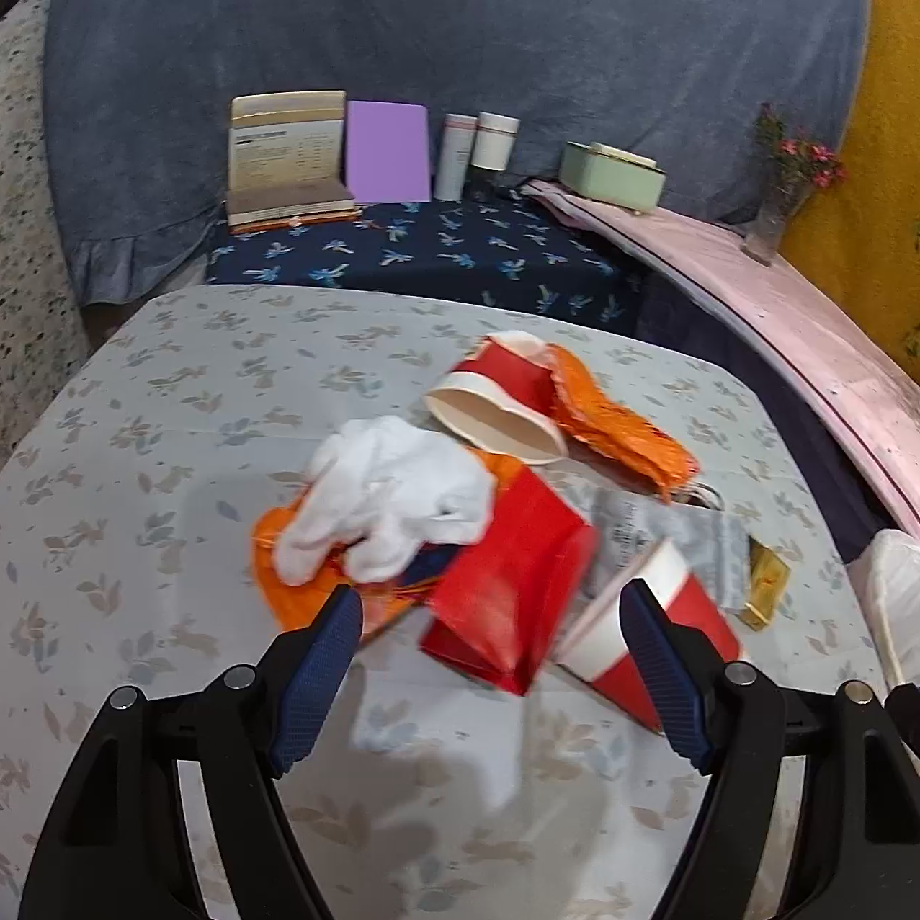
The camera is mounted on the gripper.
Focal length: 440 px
Q: Do you know how wide the white cloth glove at (392,485) is? [centimetres] Answer in JSON.
A: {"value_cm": 8.4}
Q: Estimate how far from the lens the white cloth glove at (392,485) is. [centimetres] Answer in JSON.
A: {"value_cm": 18.9}
